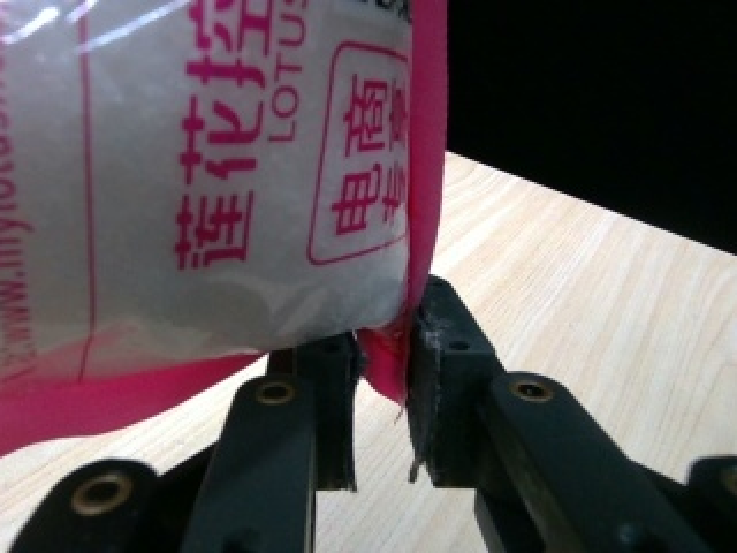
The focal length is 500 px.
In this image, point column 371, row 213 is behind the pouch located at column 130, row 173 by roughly 2.1 cm.
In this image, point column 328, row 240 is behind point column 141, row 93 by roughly 2.2 cm.
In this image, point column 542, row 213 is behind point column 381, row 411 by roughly 15.2 cm.
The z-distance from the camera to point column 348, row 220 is 6.8 cm.
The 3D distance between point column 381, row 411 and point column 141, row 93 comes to 15.6 cm.
